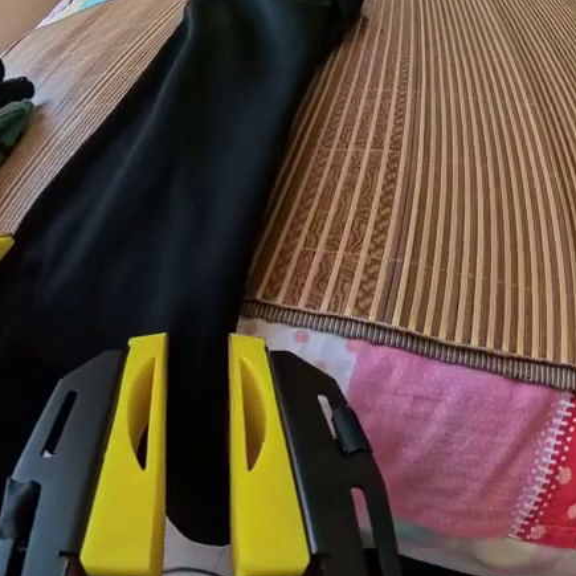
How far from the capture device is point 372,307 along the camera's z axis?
0.202 meters

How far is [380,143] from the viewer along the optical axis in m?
0.277

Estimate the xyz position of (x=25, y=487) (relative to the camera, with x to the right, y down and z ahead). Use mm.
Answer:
(-52, 40, 55)

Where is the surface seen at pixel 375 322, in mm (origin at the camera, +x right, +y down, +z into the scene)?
(46, 17, 195)

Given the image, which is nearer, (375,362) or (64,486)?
(64,486)

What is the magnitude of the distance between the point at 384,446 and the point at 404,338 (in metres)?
0.055

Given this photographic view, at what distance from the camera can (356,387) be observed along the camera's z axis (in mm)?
184

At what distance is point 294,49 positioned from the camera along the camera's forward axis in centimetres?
34.3

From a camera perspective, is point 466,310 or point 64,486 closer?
point 64,486

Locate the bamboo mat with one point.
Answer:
[535, 137]

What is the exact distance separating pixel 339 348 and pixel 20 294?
0.256 meters

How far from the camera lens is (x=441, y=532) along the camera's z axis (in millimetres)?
162

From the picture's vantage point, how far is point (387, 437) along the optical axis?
173mm

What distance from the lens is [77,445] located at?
0.219 feet

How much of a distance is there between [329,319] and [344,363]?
26 mm

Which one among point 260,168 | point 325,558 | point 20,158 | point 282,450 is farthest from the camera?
point 20,158

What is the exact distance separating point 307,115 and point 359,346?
0.218 metres

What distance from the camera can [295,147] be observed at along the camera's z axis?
0.296m

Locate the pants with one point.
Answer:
(178,150)
